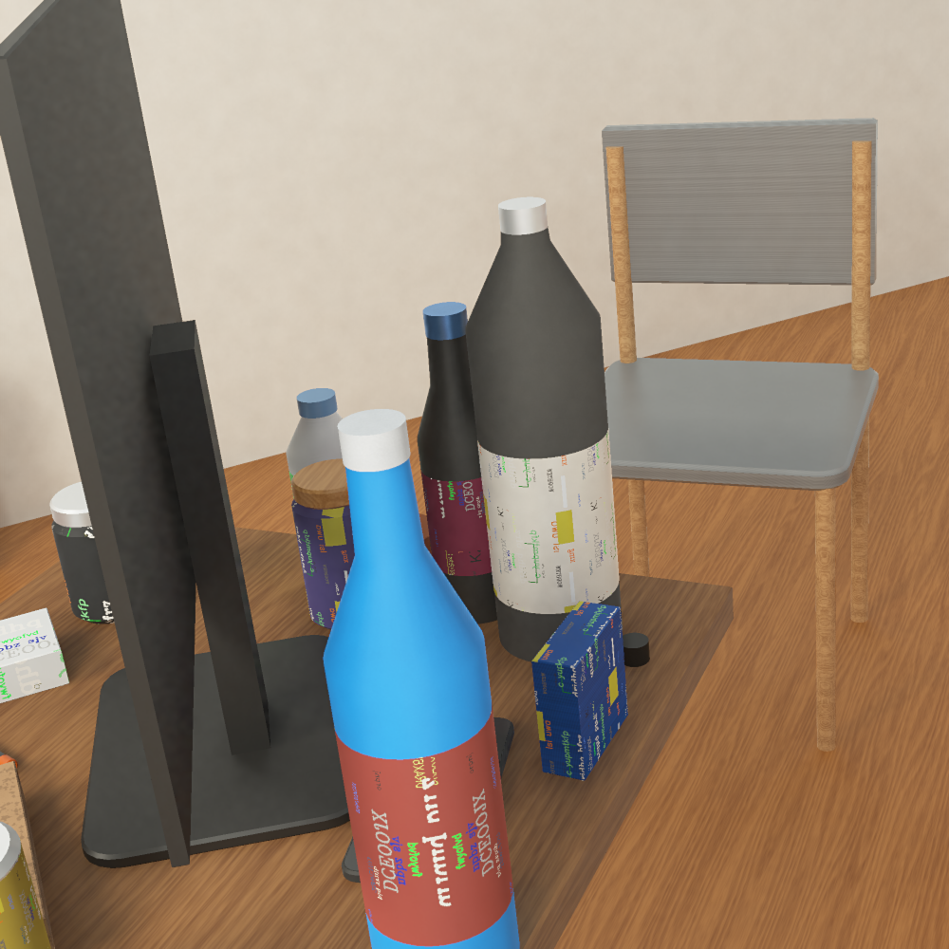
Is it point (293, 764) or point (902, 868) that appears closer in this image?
point (293, 764)

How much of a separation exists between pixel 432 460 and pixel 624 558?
1823mm

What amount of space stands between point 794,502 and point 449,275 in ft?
3.354

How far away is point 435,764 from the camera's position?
0.676 m

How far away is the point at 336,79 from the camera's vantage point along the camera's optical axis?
3.212m

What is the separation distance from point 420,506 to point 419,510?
18mm

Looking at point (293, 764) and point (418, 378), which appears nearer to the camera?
point (293, 764)

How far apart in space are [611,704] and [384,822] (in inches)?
10.29

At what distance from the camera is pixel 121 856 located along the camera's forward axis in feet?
2.812

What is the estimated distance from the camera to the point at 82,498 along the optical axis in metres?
1.109

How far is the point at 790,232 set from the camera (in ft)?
7.513

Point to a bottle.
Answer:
(541, 435)

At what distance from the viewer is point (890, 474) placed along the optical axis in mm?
3030

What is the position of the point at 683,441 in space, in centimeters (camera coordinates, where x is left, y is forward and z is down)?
(-30.5, 215.1, -4.8)

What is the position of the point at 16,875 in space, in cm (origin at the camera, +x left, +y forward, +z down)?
(21.3, 68.7, 18.6)

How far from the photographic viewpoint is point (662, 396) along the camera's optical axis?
231.9 centimetres

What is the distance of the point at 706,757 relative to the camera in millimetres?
2218

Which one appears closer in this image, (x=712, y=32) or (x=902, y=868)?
(x=902, y=868)
